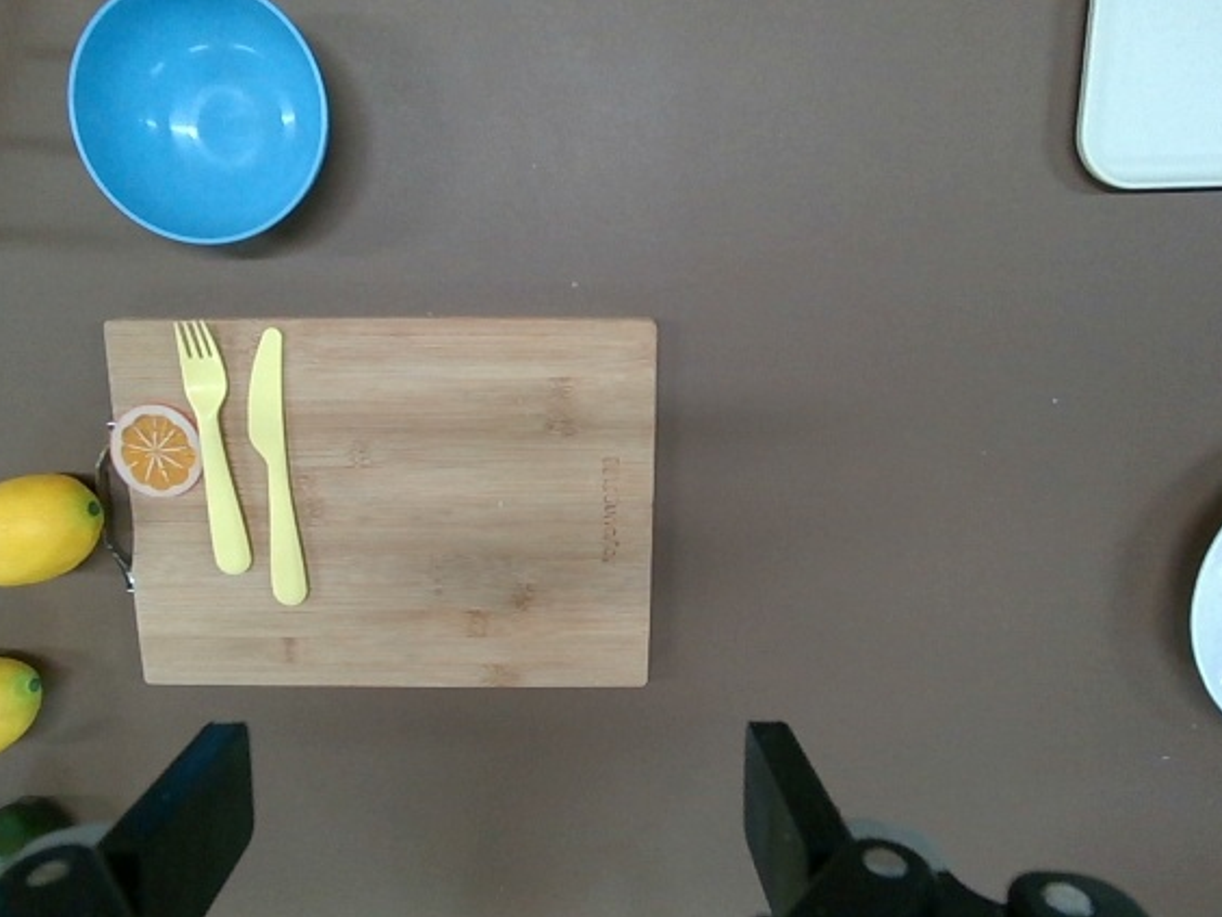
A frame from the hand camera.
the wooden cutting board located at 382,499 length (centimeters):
34.5
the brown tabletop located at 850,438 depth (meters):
0.524
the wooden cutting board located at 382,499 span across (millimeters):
236
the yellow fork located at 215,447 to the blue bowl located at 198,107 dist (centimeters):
19.6
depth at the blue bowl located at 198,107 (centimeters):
46.9
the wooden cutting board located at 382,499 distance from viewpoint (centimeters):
51.8
